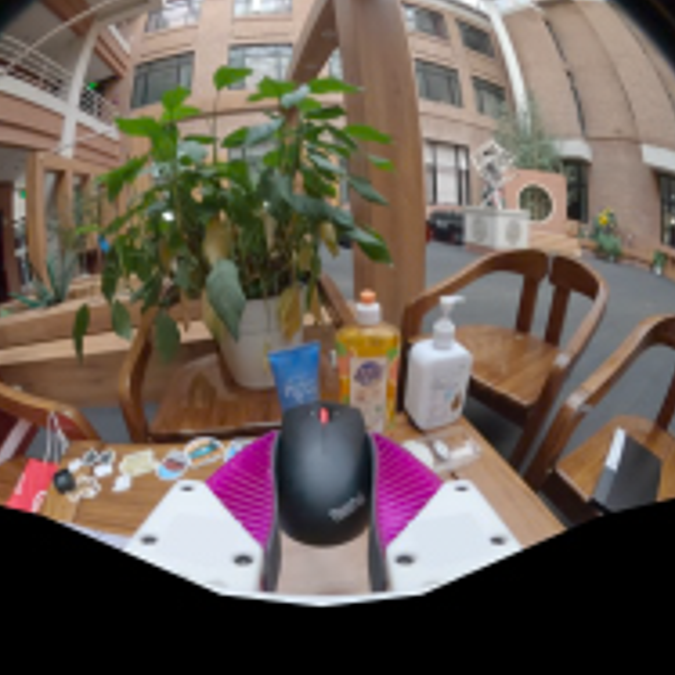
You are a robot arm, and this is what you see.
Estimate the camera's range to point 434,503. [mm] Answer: Approximately 92 mm
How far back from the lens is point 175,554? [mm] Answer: Approximately 62 mm
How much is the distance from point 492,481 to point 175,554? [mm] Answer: Approximately 398 mm
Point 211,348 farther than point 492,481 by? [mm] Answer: Approximately 1009 mm
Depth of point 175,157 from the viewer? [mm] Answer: Approximately 562 mm
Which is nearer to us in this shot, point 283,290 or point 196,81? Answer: Point 283,290
